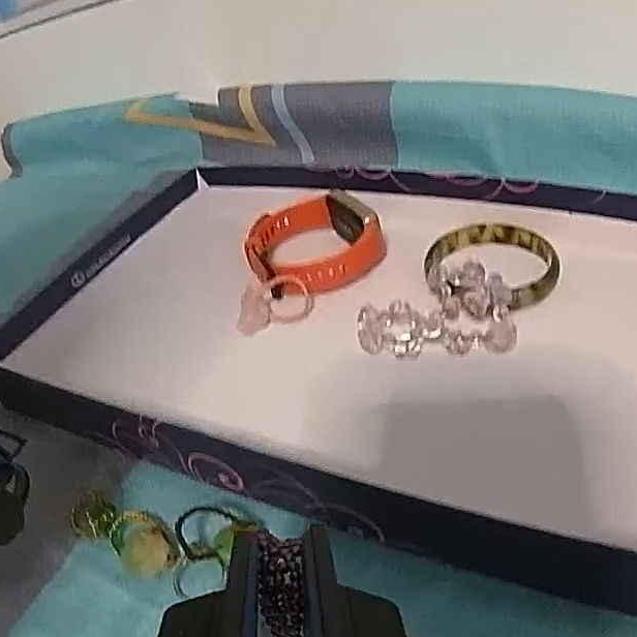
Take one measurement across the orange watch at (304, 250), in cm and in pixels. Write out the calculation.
Physical size ≈ 6.4 cm
Edges: (251, 269), (380, 224)
Size in pixels = √((380 − 251)² + (269 − 224)²) = 137 px
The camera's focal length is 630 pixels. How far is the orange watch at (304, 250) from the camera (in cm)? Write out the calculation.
Depth = focal length × physical size / size in pixels = 630 × 6.4 / 137 = 29.4 cm
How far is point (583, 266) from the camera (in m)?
0.260
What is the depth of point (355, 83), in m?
0.388
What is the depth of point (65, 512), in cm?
23.1
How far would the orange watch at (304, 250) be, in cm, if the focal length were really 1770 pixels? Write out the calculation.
Depth = focal length × physical size / size in pixels = 1770 × 6.4 / 137 = 82.7 cm
